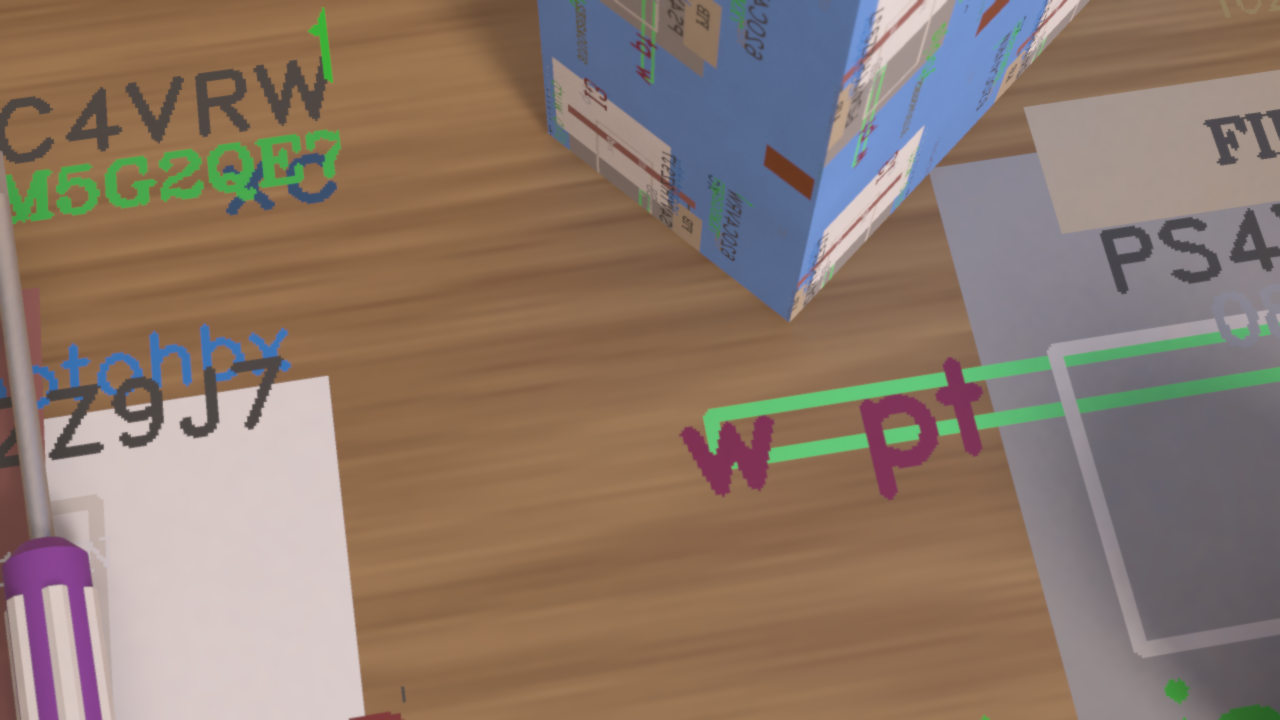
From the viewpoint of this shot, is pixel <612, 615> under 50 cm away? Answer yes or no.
Yes

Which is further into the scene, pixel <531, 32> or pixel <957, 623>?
Pixel <531, 32>

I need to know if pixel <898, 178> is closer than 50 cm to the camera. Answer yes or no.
Yes

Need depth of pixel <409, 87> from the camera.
Roughly 32.8 cm

